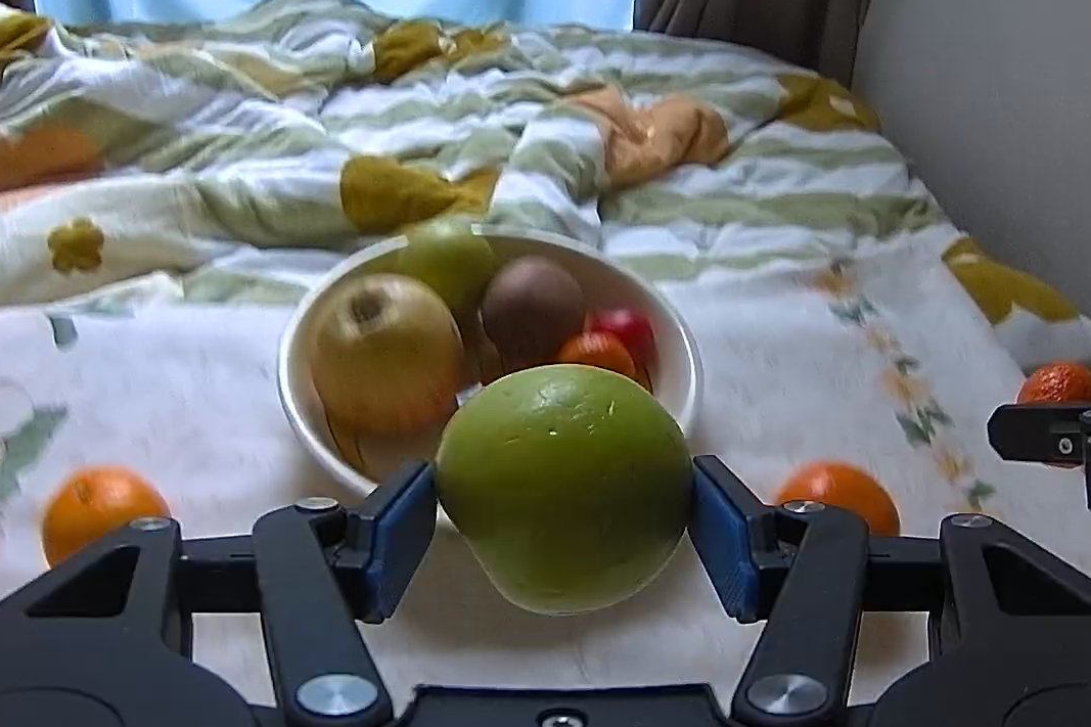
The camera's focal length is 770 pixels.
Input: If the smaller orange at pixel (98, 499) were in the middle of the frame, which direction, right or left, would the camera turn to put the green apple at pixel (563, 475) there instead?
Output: right
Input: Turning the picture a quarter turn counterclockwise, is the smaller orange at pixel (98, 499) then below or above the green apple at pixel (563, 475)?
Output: below
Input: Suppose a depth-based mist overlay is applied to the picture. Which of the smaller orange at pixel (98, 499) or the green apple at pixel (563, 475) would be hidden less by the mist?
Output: the green apple
